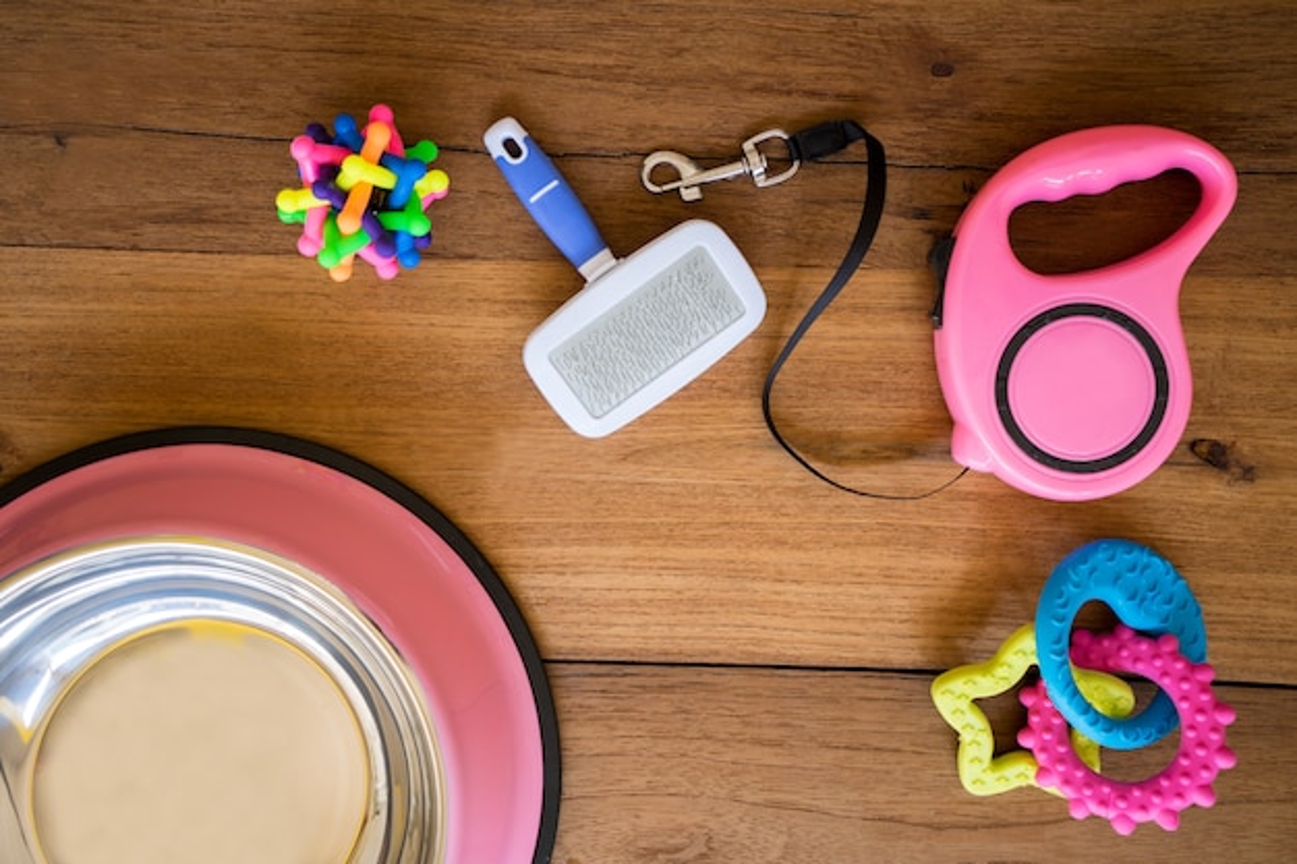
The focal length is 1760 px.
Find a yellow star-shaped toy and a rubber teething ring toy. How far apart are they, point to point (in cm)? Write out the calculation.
Yellow star-shaped toy: at (1001, 682), depth ≈ 74.1 cm
Rubber teething ring toy: at (1171, 778), depth ≈ 72.2 cm
Gap in the image plane ≈ 7.5 cm
Depth gap = 74.1 - 72.2 = 1.9 cm
Total distance = sqrt(gap in the image plane^2 + depth gap^2) = sqrt(7.5^2 + 1.9^2) = 7.7 cm
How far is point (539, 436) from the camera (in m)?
0.743
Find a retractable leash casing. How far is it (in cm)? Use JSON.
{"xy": [1074, 330], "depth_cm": 72.4}
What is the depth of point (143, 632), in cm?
73.5
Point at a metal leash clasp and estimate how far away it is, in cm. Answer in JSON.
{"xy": [717, 173], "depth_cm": 73.1}
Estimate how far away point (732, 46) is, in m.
0.744
